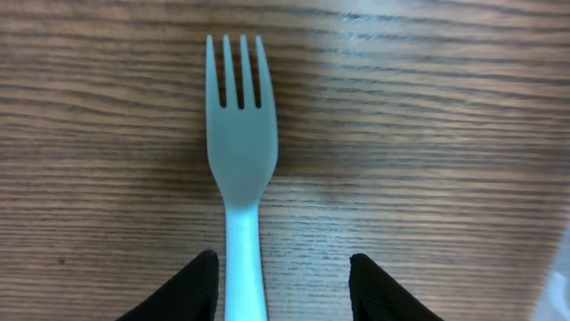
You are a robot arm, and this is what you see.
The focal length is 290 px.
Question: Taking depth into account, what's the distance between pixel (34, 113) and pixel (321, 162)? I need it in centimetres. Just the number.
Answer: 10.9

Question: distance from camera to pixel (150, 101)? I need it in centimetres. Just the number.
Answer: 10.5

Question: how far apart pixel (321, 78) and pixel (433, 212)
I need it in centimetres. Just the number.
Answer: 7.0

